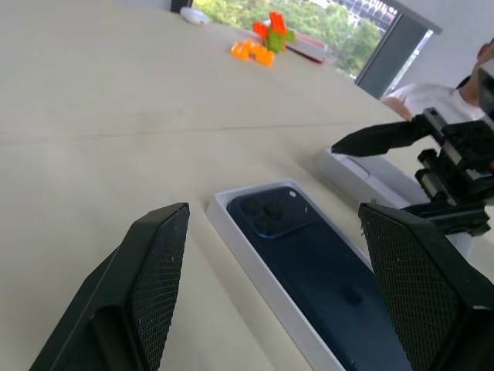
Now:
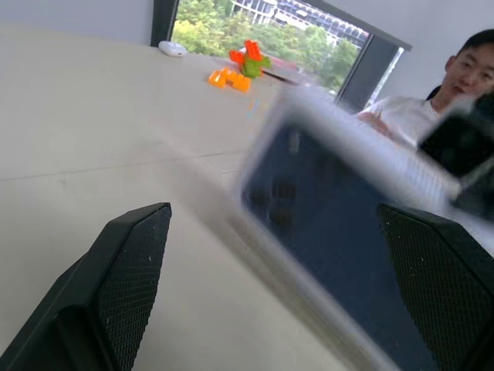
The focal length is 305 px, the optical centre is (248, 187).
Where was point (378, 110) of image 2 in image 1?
[403, 95]
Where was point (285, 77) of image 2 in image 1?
[309, 54]
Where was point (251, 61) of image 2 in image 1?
[275, 34]
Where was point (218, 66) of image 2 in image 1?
[241, 38]
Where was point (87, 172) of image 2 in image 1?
[104, 139]
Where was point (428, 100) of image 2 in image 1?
[457, 89]
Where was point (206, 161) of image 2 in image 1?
[228, 135]
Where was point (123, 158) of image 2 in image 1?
[142, 127]
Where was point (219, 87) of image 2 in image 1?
[242, 60]
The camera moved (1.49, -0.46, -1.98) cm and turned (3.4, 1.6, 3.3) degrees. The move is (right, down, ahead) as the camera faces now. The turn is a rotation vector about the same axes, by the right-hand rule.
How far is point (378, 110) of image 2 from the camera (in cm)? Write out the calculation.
In image 1: (403, 95)
Lens distortion: small
With the camera's turn undone = (403, 95) rotated by (-3.4, -1.6, -3.3) degrees = (385, 107)
Disparity in x = 385 - 378 = 7 px, too small to triangulate
Depth by eye: about 100.0 cm
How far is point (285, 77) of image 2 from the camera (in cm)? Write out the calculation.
In image 1: (309, 54)
Lens distortion: small
With the camera's turn undone = (309, 54) rotated by (-3.4, -1.6, -3.3) degrees = (292, 73)
Disparity in x = 292 - 285 = 7 px, too small to triangulate
Depth by eye: about 75.6 cm
